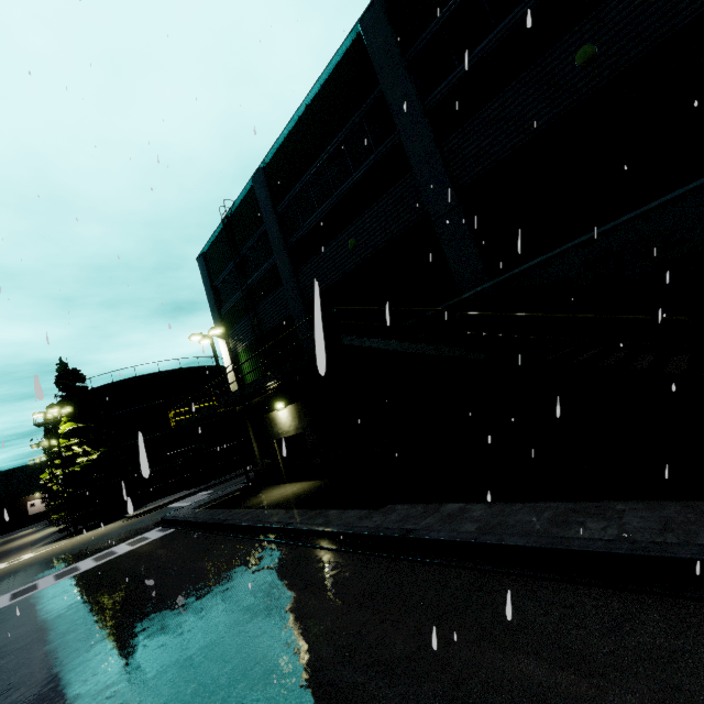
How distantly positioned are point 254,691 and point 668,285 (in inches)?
403

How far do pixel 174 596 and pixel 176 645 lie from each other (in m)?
2.77

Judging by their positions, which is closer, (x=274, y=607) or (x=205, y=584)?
(x=274, y=607)

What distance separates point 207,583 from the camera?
9.09 metres

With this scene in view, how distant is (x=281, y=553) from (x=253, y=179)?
16.1 metres

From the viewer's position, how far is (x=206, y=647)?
20.2 feet

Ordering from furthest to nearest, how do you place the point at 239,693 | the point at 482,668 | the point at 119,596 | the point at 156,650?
the point at 119,596
the point at 156,650
the point at 239,693
the point at 482,668

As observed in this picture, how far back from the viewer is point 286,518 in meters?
11.9

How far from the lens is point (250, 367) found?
66.1 feet

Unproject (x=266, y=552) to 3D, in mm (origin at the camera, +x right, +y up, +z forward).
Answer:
(-2414, -5685, 9969)

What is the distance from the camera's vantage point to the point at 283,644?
18.2 ft

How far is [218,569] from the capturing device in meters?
9.89

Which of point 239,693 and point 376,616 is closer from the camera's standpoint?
point 239,693

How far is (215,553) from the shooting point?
37.5 ft

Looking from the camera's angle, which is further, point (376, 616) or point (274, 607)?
point (274, 607)

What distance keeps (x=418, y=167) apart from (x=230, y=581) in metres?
12.6

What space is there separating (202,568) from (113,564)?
22.9 feet

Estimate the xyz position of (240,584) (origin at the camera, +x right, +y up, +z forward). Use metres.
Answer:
(-2.65, -5.53, 8.36)

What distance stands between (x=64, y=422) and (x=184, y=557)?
83.8 ft

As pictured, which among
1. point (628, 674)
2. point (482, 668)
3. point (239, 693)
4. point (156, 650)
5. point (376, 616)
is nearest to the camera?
point (628, 674)

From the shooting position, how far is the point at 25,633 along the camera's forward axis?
31.9 feet

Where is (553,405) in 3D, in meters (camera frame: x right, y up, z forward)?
(5.26, -1.39, 9.17)

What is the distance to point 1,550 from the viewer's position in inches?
1395
